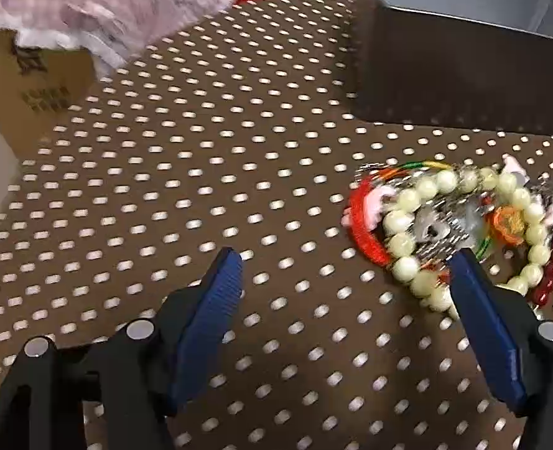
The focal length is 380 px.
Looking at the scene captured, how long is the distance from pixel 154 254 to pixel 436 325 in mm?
117

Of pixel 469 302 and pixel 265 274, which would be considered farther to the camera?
pixel 265 274

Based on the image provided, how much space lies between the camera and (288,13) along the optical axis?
241 mm

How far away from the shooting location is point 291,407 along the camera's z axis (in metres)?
0.126

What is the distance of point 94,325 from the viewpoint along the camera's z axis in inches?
5.48

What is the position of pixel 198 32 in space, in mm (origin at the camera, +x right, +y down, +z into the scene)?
(-57, -125, 228)

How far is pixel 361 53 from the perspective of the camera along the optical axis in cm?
17.3

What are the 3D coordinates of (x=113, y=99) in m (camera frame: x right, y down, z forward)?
(-0.097, -0.067, 0.199)

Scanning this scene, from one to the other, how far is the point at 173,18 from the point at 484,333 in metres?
1.059

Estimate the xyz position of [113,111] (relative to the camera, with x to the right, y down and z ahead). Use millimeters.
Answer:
(-93, -58, 194)

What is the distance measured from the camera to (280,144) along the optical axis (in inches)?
7.18

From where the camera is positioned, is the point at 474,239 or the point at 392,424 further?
the point at 474,239

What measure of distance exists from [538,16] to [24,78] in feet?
3.155

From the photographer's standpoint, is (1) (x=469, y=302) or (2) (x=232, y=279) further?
(2) (x=232, y=279)

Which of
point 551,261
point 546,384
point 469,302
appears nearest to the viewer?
point 546,384

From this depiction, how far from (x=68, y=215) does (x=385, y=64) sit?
164 millimetres

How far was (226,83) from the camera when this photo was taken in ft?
0.669

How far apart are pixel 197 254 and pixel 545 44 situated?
184mm

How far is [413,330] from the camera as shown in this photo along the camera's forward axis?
138mm

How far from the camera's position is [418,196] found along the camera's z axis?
0.143 meters

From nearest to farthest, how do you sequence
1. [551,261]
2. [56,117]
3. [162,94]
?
[551,261], [162,94], [56,117]

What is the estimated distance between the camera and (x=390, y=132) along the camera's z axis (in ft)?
0.611
